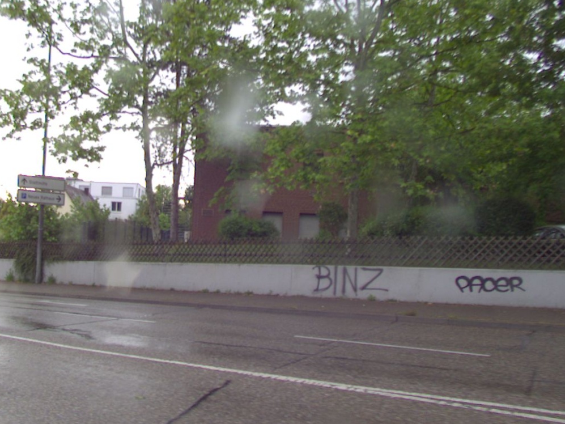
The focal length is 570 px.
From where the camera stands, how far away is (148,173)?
2065 cm

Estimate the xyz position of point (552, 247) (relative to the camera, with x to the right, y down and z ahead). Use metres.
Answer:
(5.78, 0.79, 13.77)

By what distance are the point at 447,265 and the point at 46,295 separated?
1174cm

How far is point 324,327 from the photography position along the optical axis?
11000 mm

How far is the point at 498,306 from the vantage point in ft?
45.7

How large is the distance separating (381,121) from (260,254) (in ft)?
25.5

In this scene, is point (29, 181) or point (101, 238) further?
point (101, 238)

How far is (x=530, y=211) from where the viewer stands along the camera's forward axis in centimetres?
1599

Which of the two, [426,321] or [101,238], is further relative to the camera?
[101,238]

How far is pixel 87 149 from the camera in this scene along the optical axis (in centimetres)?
1618

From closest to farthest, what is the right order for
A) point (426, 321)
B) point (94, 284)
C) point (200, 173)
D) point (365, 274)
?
point (426, 321)
point (365, 274)
point (94, 284)
point (200, 173)

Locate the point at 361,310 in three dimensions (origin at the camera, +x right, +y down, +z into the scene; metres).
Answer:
(1.69, 2.14, 13.08)

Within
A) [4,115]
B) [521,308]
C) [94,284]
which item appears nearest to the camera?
[521,308]

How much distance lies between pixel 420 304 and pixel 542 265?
8.77ft

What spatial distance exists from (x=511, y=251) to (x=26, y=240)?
17.9 meters

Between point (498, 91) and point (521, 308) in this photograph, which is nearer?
point (521, 308)

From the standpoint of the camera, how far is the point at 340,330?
10.5 m

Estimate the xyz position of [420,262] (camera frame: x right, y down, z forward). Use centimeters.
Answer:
(333, 122, 1489)

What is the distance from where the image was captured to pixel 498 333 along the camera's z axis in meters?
10.7

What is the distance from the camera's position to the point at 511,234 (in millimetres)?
16116

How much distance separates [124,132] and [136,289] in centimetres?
580

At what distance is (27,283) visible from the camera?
20668 millimetres

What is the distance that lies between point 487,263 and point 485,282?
0.65 meters
